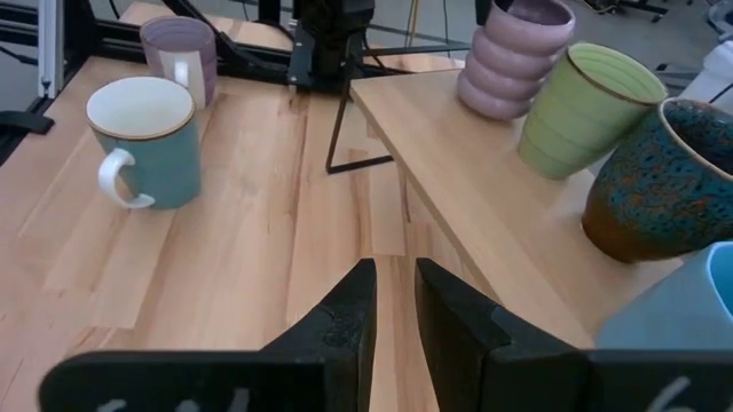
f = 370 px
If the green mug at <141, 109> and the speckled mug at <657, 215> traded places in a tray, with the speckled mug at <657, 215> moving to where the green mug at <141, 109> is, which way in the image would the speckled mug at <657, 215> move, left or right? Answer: Left.
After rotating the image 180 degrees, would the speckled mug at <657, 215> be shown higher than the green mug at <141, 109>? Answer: Yes.
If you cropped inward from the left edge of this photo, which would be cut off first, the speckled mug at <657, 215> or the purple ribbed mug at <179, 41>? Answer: The purple ribbed mug.
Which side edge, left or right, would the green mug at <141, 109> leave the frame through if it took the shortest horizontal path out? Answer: Left.
